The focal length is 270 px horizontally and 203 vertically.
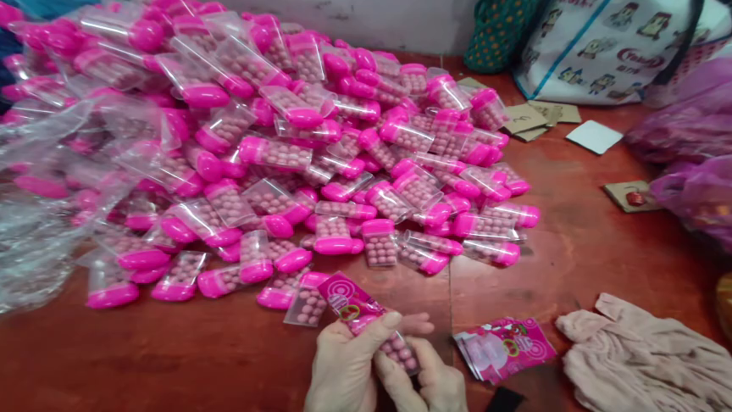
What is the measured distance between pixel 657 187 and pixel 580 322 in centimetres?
28.9

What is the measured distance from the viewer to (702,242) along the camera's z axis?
32.7 cm

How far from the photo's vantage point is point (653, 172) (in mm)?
399

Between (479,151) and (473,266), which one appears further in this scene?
(479,151)

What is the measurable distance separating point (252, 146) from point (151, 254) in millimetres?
184

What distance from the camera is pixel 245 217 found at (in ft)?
0.987

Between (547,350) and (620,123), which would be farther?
(620,123)

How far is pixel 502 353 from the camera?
0.762 ft

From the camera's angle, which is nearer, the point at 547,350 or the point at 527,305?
the point at 547,350

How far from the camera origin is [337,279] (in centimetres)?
22.6

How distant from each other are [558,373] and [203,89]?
20.78 inches

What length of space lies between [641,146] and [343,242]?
532 millimetres

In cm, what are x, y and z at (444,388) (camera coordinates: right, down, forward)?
(5.5, 17.2, 16.3)

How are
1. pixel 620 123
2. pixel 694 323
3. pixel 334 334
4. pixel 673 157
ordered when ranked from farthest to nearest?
1. pixel 620 123
2. pixel 673 157
3. pixel 694 323
4. pixel 334 334

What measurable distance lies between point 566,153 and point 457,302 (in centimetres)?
37.8

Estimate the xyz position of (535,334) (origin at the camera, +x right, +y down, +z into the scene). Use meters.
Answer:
(0.176, 0.177, 0.240)

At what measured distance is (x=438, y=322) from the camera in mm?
264

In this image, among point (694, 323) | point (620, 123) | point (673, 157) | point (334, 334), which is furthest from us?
point (620, 123)

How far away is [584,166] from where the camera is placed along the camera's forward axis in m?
0.414

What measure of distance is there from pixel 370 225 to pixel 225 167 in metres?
0.173

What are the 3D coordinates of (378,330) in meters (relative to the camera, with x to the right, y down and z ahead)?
(0.009, 0.130, 0.194)

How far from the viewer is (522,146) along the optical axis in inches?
17.15

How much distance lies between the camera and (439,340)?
256 mm
